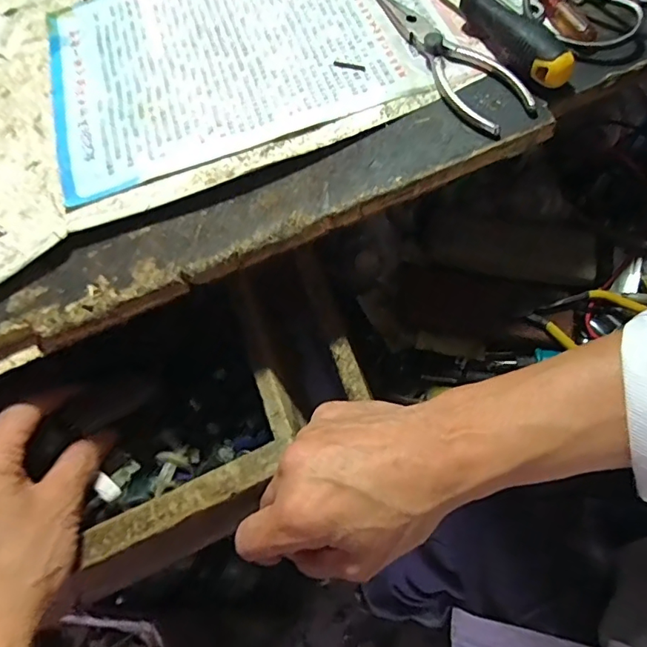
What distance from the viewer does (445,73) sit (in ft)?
1.043

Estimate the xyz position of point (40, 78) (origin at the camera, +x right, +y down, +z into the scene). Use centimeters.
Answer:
(-20.0, -17.9, 37.8)

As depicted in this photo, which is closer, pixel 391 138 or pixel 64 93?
pixel 391 138

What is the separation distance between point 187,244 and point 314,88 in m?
0.135

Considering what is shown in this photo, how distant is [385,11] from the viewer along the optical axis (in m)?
0.339

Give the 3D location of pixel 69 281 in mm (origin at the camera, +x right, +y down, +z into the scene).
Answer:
(-141, -27, 310)

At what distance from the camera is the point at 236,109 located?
32.9 centimetres

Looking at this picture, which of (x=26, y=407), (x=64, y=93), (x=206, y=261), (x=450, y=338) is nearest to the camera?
(x=206, y=261)

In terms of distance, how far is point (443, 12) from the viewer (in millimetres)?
335

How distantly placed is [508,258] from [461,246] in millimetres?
44

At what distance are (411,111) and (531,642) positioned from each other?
47.1 centimetres

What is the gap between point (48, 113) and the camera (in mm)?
359

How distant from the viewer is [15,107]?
36.9 centimetres

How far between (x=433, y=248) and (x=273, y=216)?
0.174 meters

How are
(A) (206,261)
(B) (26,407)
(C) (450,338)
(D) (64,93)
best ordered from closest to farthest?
(A) (206,261) < (B) (26,407) < (D) (64,93) < (C) (450,338)

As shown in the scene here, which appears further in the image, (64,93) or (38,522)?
(64,93)

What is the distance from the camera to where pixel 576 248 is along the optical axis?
16.53 inches

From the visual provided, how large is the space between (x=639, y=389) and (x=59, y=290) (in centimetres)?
32.4

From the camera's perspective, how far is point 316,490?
271 millimetres

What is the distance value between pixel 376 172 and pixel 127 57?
212 mm

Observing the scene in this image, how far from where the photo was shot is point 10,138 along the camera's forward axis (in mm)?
359

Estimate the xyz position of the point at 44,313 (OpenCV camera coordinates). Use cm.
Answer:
(-15.0, -0.8, 30.5)

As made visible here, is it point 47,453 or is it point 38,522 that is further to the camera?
point 47,453
